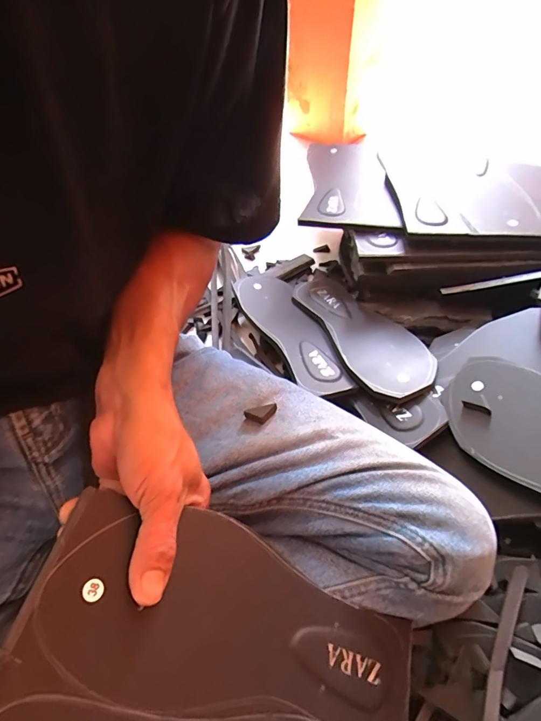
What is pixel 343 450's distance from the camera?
1.093 feet

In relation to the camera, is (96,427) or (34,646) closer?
(34,646)

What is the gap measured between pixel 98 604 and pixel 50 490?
137 millimetres

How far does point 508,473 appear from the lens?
0.36m

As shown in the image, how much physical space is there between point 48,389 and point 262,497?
7.27 inches

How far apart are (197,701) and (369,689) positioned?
0.12 m

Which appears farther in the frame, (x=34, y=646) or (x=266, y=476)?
(x=266, y=476)

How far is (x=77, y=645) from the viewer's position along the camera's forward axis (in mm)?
204

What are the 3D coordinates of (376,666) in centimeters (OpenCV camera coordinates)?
(7.2, 20.7, 27.7)

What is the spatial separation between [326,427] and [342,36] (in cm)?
88.1

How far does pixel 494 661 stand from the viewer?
1.017ft

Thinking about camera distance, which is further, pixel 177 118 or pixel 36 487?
pixel 36 487

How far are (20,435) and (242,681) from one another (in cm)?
22.8

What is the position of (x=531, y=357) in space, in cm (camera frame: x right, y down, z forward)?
(28.7, -0.3, 45.0)

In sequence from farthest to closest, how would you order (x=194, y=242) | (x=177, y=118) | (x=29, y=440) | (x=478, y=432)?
1. (x=478, y=432)
2. (x=194, y=242)
3. (x=29, y=440)
4. (x=177, y=118)

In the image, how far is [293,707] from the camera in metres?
0.24

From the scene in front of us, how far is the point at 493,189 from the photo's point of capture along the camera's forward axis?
618 mm

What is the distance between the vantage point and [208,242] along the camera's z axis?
0.36 metres

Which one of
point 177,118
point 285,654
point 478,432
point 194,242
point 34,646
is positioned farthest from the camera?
point 478,432

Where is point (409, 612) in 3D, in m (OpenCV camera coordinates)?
(0.103, 0.188, 0.305)

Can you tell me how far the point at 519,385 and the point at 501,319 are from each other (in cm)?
11.3

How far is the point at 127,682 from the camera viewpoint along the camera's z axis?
20.9cm

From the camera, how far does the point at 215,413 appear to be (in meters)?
0.37
